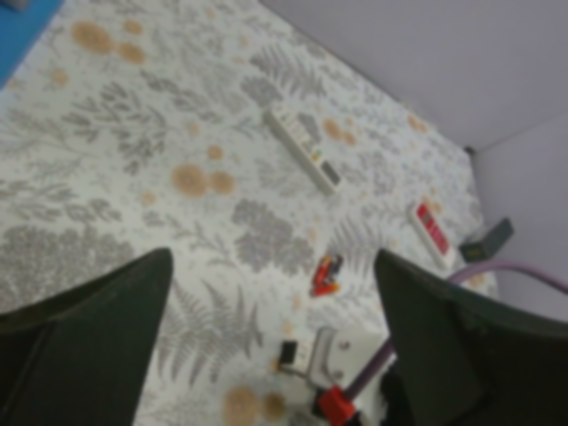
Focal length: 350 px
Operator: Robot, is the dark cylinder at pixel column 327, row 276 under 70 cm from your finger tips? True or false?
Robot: true
